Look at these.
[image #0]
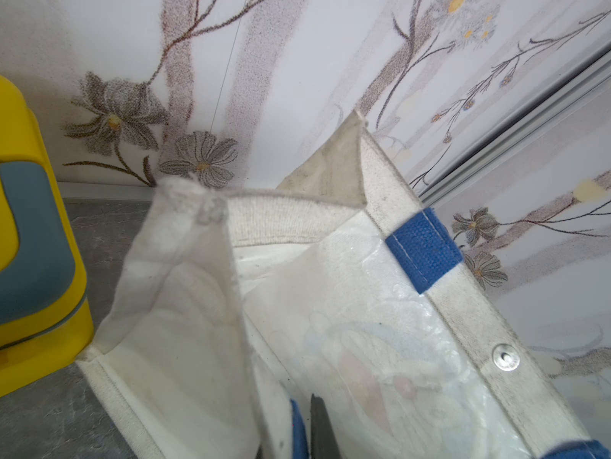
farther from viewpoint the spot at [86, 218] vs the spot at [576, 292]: the spot at [576, 292]
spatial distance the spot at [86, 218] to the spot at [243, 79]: 0.22 m
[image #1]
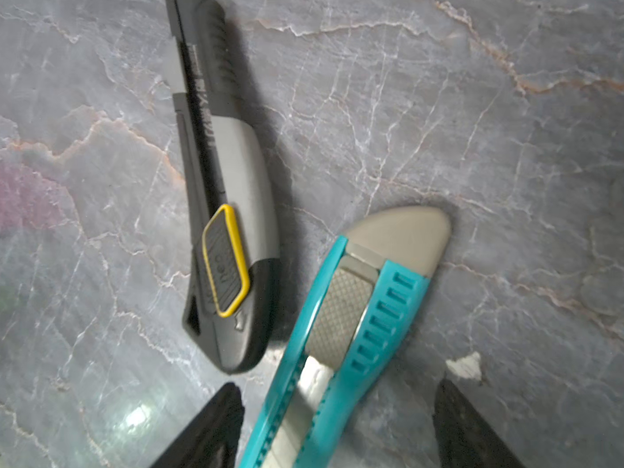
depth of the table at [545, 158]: 0.09 m
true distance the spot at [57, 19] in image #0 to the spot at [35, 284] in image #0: 0.20 m
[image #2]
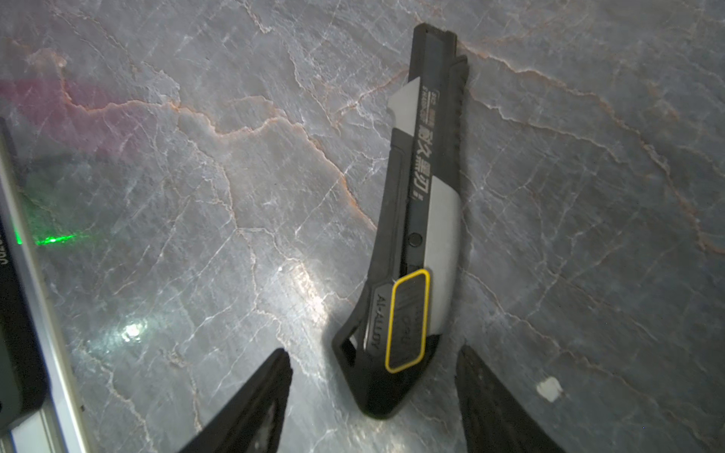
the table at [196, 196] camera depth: 0.14 m
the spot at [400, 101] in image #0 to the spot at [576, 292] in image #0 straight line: 0.49 m
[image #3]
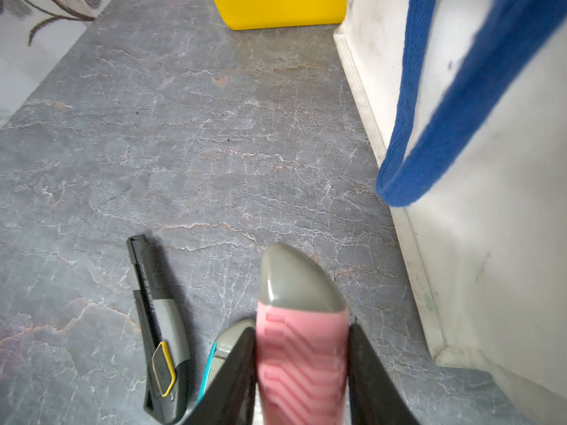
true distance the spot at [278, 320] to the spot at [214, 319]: 0.16 m
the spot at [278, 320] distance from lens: 0.08 m
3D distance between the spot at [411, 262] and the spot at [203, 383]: 0.19 m
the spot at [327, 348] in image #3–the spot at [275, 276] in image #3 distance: 0.03 m
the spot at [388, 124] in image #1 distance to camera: 0.11 m
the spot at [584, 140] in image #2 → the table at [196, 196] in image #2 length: 0.19 m
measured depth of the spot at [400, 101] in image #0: 0.41 m
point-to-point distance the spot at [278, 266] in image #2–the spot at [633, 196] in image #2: 0.16 m
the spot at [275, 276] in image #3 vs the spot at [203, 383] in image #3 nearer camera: the spot at [275, 276] in image #3
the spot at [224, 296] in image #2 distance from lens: 0.13 m
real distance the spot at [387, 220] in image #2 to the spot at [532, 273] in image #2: 0.06 m
